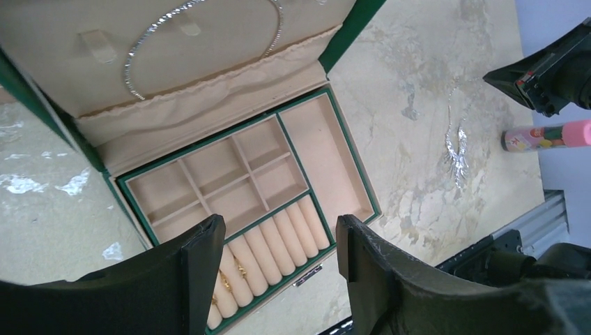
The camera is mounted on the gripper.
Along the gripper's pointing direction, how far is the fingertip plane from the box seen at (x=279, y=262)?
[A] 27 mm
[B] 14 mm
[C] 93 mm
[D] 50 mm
D
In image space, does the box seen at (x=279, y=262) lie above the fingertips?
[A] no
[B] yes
A
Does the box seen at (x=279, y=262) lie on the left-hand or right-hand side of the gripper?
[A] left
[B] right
A
